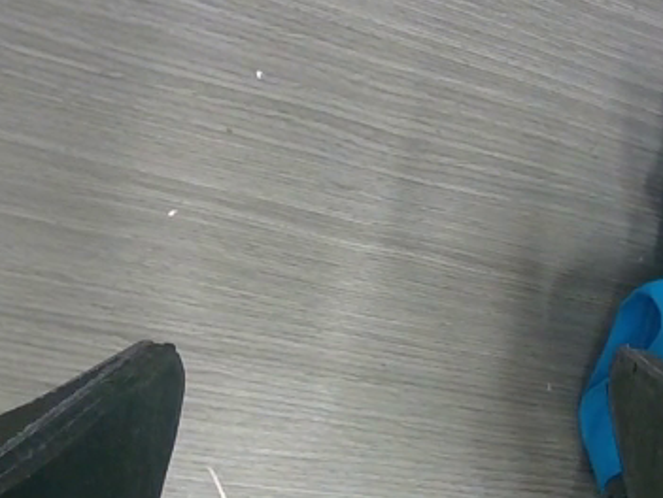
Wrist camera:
[request] Which is at less depth: the surface at (599, 2) or the surface at (17, 240)? Return JSON.
[reply] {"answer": "surface at (17, 240)"}
[request] Depth to the surface at (8, 210), please. (in centimeters) Return JSON.
[reply] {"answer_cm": 31.6}
[request] Where along the depth axis is the surface at (53, 365), counting from the camera (centimeters)? Return JSON.
[reply] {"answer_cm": 32.0}
[request] What's the distance to the surface at (223, 410) from the camera position (centimeters)? Return JSON.
[reply] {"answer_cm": 33.5}
[request] Measure the surface at (8, 210) to the surface at (599, 2), straight line. (in centimeters) Return JSON.
[reply] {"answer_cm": 29.8}
[request] Need depth of the surface at (607, 461) from the camera. (in centimeters) Return JSON.
[reply] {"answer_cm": 35.6}
